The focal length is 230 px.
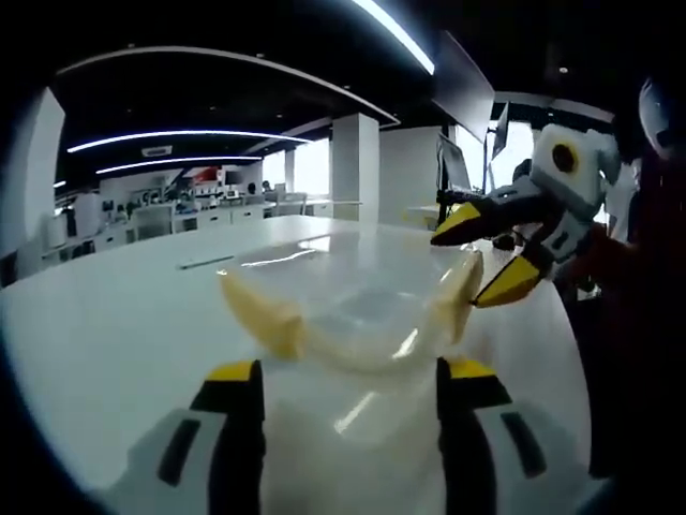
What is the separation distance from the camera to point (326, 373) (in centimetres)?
15.2

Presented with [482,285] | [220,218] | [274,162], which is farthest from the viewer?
[274,162]

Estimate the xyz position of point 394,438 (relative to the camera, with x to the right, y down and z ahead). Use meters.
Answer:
(0.027, 0.103, 0.097)

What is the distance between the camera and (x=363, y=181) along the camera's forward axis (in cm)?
460.2

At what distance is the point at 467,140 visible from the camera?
11.953ft

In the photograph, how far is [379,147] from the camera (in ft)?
16.696

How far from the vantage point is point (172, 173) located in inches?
193.82

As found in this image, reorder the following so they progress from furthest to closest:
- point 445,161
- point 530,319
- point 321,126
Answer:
1. point 321,126
2. point 445,161
3. point 530,319

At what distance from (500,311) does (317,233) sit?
0.573 m

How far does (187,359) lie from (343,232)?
2.041 feet

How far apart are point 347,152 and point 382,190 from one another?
1.279 m

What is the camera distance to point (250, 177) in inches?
228.02

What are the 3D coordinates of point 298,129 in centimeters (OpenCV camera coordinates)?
(-126.8, -334.6, 510.1)

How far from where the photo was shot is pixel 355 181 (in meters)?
4.565

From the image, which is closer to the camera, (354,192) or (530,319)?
(530,319)

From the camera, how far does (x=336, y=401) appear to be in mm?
127

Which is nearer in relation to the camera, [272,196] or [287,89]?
[287,89]

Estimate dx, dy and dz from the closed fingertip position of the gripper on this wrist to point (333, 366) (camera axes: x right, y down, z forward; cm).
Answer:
(-0.8, 3.3, 3.6)

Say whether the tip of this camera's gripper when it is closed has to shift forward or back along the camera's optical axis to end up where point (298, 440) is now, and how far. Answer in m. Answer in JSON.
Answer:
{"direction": "back", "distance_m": 0.029}

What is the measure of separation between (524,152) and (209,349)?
4833 millimetres

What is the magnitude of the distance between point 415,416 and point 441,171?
93.5 cm

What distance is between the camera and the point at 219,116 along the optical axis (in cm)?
346.7

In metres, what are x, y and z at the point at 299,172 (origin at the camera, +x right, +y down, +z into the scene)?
(-1.286, -2.316, 5.698)

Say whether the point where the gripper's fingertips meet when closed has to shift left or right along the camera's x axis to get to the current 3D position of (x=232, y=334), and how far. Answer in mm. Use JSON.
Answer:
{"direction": "left", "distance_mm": 109}

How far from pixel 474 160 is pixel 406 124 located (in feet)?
6.286

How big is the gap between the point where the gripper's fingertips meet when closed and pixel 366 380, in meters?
0.046

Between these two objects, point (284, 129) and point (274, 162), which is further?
point (274, 162)
